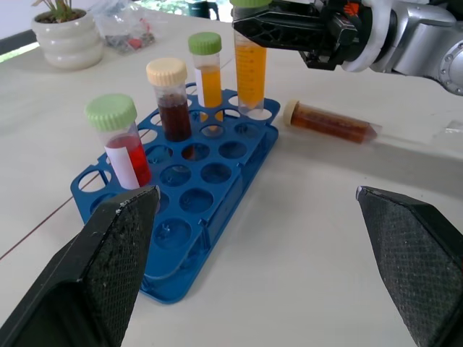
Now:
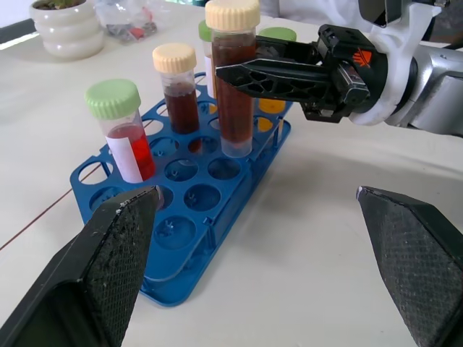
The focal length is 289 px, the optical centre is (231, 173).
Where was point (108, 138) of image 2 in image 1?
[107, 148]
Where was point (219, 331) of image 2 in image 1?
[213, 325]
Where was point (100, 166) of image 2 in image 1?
[98, 175]
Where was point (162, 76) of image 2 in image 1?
[155, 89]
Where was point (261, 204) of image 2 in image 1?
[253, 207]
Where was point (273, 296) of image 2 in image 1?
[264, 292]
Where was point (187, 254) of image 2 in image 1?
[181, 253]
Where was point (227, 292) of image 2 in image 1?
[221, 289]
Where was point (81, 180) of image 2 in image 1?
[81, 188]
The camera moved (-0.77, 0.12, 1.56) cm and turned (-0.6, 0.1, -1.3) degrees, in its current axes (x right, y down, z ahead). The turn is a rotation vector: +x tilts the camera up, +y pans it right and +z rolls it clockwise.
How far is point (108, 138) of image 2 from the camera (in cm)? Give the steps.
In image 1: (107, 148)
Lens distortion: small
Without the rotation = (107, 148) rotated by (0.6, -0.1, 1.3) degrees = (107, 142)
Parallax in y = 142 − 138 = 4 px, too small to triangulate
Estimated depth ≈ 20.1 cm
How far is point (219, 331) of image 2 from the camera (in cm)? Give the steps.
In image 1: (213, 325)
Lens distortion: small
Without the rotation = (213, 325) rotated by (0.6, -0.1, 1.3) degrees = (209, 321)
Parallax in x = 209 − 219 = -10 px
Pixels from centre = 209 − 231 = -22 px
Depth = (focal length × move right − pixels from centre × move ahead) ÷ parallax = (289 × (-0.77) − (-22) × 1.56) ÷ (-10) = (-222.53 − (-34.32)) ÷ (-10) = -188.21 ÷ (-10) = 18.8 cm
